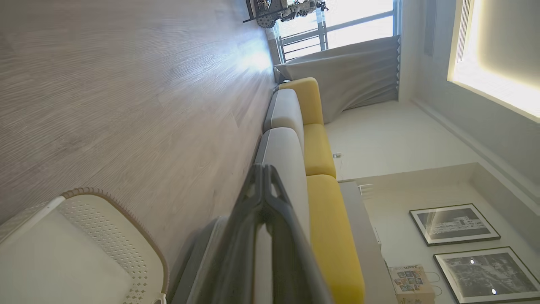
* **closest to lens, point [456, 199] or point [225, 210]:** point [225, 210]
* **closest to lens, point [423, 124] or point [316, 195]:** point [316, 195]
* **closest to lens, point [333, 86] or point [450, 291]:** point [450, 291]
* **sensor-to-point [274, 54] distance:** 3.33 meters
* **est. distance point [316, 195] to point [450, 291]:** 1.23 meters
